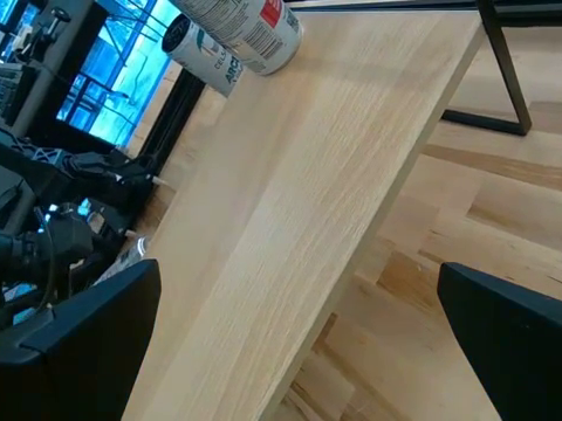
farther item, the spot at pixel <338, 350> vs the spot at pixel <528, 385> = spot at pixel <338, 350>
farther item, the spot at pixel <247, 304> vs the spot at pixel <50, 331> = spot at pixel <247, 304>
farther item, the spot at pixel <193, 145> vs the spot at pixel <518, 177> = spot at pixel <193, 145>
